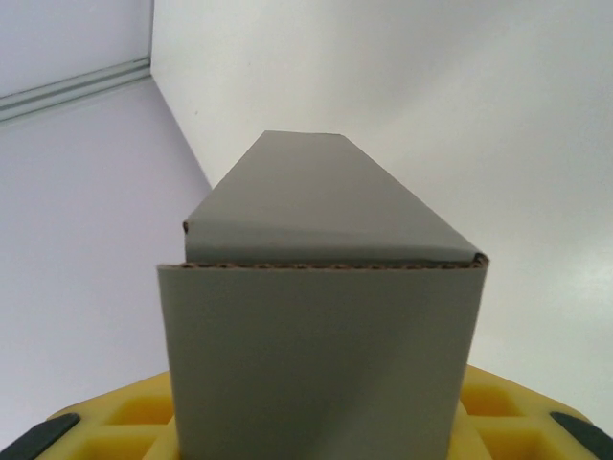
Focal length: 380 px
Q1. Note to self: check how much farther pixel 522,306 is from the camera than pixel 503,37.
a) 6.9cm
b) 4.3cm
A1. a)

